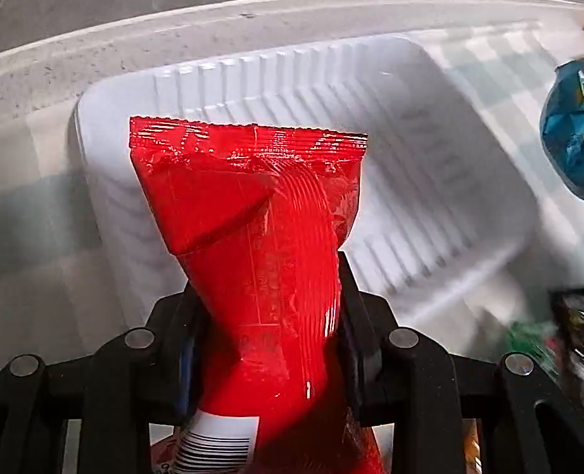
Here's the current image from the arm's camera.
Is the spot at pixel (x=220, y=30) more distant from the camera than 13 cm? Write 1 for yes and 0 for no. 1
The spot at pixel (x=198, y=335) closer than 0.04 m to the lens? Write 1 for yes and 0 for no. 0
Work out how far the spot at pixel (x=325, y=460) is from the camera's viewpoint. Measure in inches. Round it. 3 in.
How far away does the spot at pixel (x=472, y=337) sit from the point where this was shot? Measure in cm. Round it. 23 cm.
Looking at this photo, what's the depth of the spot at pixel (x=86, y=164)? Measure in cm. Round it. 18 cm.
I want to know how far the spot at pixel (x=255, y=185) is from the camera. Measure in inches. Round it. 4 in.
